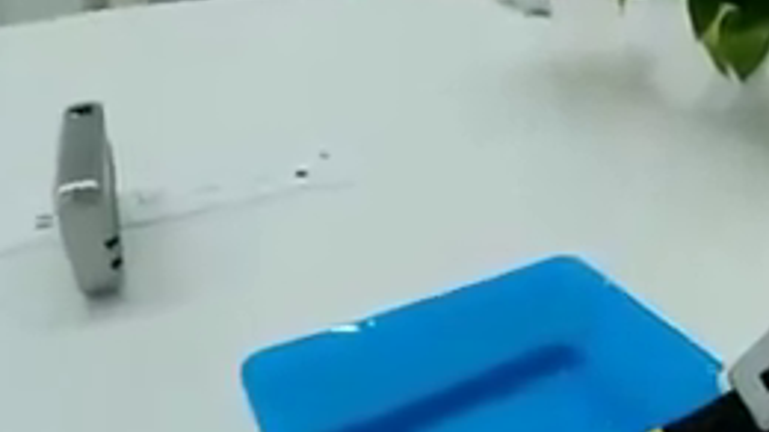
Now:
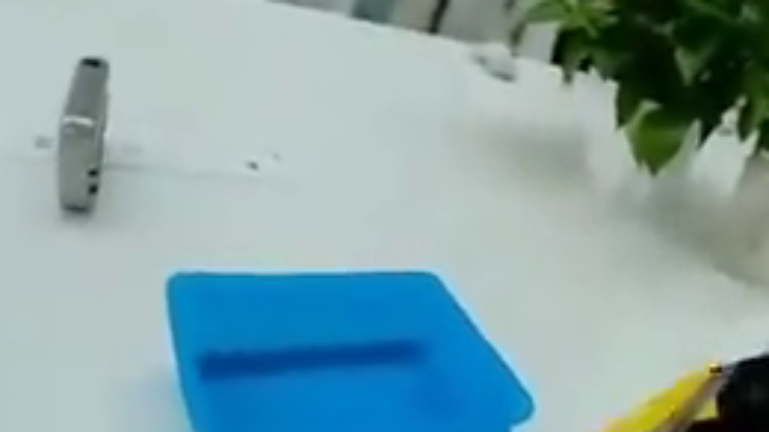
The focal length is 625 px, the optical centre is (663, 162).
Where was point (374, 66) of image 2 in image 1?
[401, 32]
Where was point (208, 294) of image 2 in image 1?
[298, 368]
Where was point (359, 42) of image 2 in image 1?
[377, 11]
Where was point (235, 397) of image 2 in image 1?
out of view
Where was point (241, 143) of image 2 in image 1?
[278, 153]
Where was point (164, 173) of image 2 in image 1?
[196, 213]
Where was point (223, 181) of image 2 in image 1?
[269, 204]
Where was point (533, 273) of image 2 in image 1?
[653, 220]
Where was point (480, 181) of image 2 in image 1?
[558, 129]
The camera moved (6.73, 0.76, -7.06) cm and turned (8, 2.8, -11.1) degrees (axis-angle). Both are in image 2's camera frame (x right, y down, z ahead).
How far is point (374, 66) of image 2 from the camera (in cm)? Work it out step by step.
In image 1: (401, 32)
Lens distortion: too large to triangulate
Depth ≈ 81.3 cm
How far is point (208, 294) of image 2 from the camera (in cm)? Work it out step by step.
In image 1: (298, 368)
Lens distortion: too large to triangulate
Depth ≈ 25.2 cm
